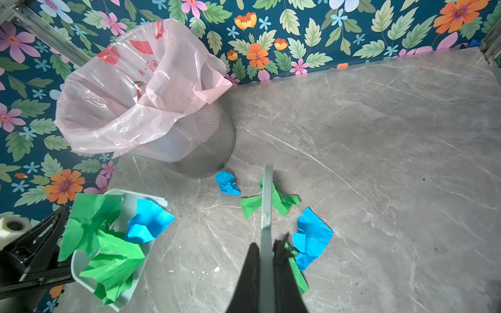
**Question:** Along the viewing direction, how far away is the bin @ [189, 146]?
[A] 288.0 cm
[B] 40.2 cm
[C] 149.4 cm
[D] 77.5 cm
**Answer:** B

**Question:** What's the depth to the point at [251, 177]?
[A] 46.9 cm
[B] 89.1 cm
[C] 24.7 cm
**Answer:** A

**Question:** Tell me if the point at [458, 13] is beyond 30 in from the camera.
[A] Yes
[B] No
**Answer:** B

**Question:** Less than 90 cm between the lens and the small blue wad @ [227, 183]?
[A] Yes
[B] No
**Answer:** A

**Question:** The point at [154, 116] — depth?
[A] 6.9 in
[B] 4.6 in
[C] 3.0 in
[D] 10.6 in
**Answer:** D

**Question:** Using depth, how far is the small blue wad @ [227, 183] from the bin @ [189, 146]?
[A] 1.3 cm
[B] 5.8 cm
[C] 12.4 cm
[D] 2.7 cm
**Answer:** C

